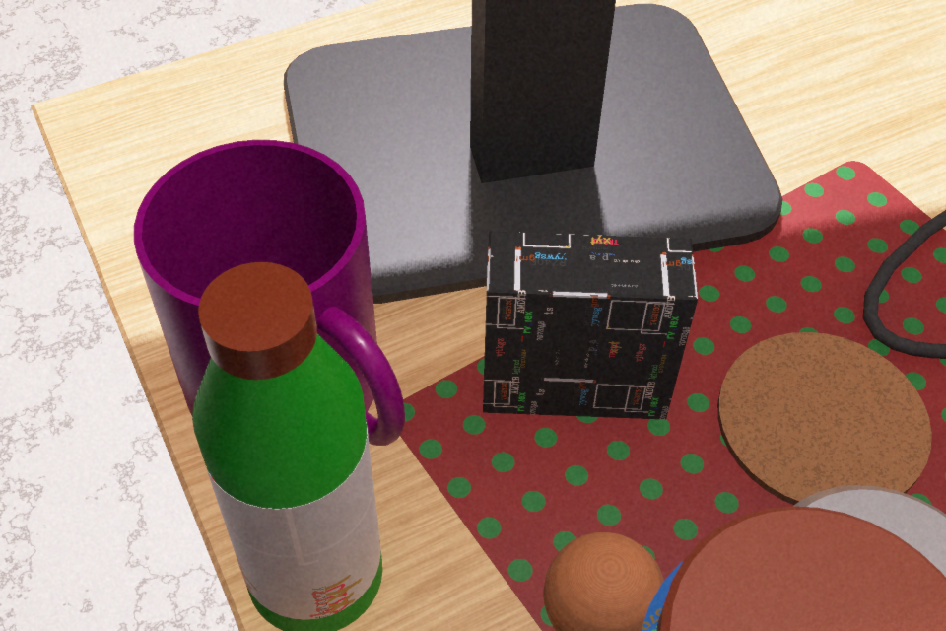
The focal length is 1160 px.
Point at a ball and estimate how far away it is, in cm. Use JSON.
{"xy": [601, 584], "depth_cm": 38.9}
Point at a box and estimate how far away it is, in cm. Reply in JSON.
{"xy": [585, 323], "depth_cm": 42.9}
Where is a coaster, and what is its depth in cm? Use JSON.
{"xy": [822, 417], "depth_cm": 47.5}
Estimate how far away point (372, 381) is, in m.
0.401
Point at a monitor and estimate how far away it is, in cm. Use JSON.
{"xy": [531, 136], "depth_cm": 52.8}
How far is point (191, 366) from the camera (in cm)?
42.8
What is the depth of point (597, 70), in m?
0.506
